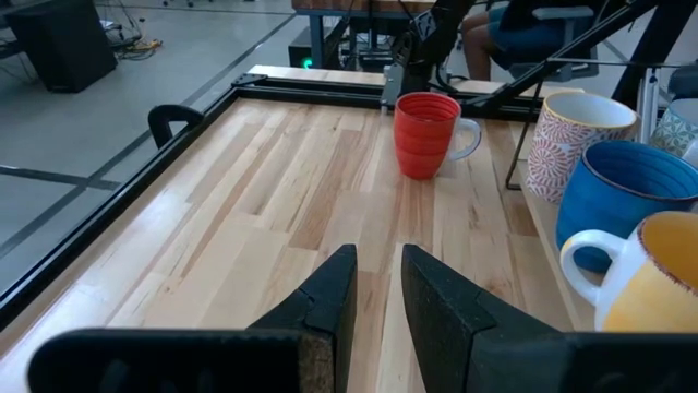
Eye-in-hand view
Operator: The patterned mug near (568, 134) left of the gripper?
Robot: nope
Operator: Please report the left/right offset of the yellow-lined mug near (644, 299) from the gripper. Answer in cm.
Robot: Close to 17.6 cm to the right.
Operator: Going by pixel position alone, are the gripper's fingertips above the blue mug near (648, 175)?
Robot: Nope.
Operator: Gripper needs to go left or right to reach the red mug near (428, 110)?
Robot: Confirmed: right.
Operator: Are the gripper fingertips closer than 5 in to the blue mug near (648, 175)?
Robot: nope
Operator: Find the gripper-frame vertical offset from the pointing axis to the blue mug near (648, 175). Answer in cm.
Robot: The gripper should go 3.1 cm down.
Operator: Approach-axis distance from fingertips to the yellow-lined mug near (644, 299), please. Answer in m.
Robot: 0.092 m along the approach axis.
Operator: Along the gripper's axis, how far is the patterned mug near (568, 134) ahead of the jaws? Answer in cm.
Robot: The patterned mug near (568, 134): 26.1 cm.
